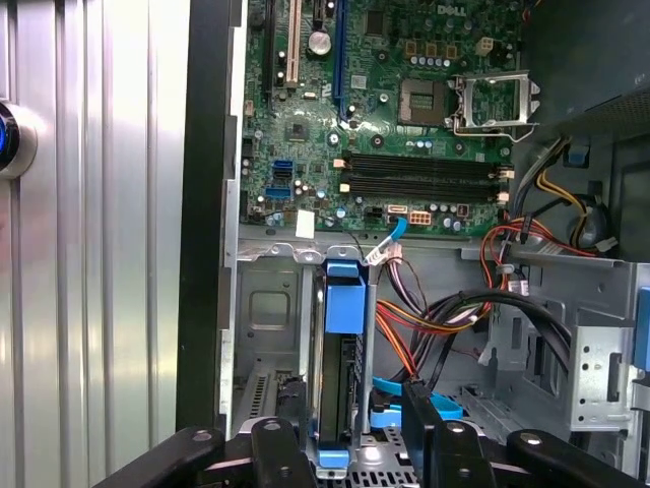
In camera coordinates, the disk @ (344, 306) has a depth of 22 cm.
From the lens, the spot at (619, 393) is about 23 cm away.
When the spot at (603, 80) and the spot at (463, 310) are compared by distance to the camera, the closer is the spot at (603, 80).
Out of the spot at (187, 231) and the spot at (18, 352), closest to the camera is the spot at (187, 231).
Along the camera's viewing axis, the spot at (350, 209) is 36 cm out.
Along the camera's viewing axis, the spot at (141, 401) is 37 cm out.
